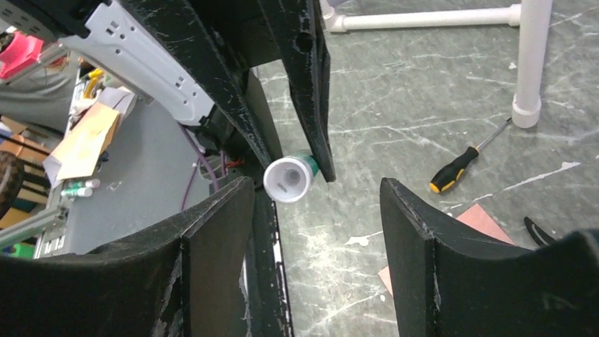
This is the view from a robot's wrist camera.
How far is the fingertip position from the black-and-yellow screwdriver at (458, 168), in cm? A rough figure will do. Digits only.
38
